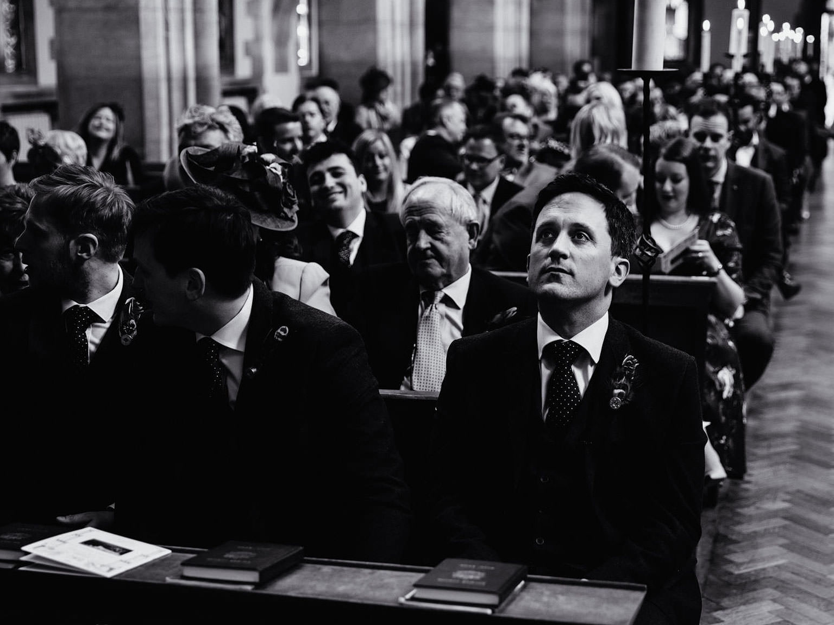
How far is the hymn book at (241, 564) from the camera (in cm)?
235.9
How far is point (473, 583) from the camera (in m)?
2.273
